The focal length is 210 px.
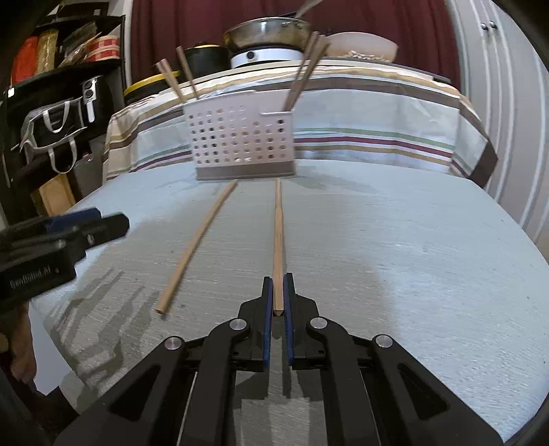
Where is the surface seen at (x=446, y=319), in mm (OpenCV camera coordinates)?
(120, 62, 102)

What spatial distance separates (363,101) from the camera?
38.6 cm

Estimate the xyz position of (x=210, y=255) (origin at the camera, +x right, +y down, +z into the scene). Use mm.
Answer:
(-60, 22, 183)

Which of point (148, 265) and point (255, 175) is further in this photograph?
point (255, 175)

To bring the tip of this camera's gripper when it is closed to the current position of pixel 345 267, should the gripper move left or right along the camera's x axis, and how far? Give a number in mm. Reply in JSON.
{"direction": "right", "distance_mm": 53}

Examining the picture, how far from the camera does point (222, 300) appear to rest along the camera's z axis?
14.2 centimetres

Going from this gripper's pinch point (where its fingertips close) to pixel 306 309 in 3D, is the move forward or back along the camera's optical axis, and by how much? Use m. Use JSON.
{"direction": "back", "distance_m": 0.040}

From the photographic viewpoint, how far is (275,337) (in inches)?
4.53

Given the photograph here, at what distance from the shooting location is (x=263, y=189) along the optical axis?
296 millimetres

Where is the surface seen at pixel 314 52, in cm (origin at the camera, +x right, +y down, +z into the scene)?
(5.1, -23.6, 19.9)

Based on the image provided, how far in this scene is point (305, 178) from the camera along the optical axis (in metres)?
0.319

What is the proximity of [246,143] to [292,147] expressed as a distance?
0.074 m

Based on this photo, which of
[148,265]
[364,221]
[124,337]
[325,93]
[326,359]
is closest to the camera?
[326,359]

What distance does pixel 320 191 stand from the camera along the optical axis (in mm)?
275

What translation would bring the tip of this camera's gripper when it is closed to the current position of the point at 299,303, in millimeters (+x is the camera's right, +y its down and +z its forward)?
(10, -3, -35)

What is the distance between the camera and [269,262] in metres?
0.171

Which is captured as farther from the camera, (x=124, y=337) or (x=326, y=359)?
(x=124, y=337)

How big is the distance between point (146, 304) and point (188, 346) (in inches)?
3.97

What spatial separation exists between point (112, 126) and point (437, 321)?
110.0 centimetres

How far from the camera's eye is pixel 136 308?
0.439 feet

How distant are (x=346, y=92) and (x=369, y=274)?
1.418 feet

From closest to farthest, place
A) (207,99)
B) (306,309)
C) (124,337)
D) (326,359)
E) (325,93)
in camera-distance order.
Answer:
(326,359) < (306,309) < (124,337) < (207,99) < (325,93)

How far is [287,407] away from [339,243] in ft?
0.460

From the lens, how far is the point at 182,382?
0.173 ft

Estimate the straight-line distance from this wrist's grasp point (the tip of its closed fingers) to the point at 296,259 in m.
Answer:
0.047

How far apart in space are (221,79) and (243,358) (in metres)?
0.630

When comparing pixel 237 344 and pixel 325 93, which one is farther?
pixel 325 93
